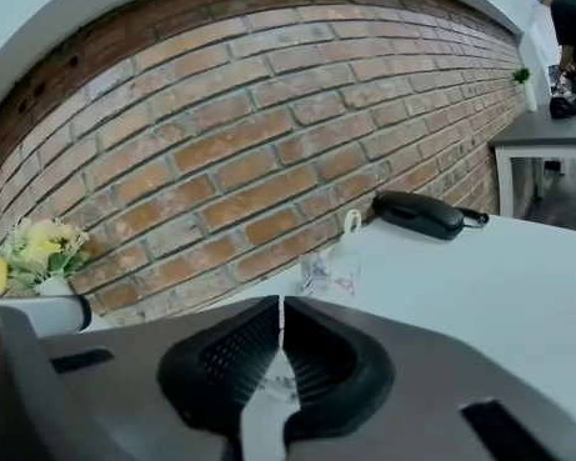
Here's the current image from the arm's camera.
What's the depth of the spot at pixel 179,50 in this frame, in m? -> 0.229 m
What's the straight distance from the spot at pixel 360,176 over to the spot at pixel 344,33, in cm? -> 35.1 cm
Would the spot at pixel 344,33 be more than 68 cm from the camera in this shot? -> No
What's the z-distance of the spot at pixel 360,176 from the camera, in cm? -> 38.0 cm
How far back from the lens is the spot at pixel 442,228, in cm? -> 24.2 cm
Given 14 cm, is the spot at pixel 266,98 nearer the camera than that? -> No
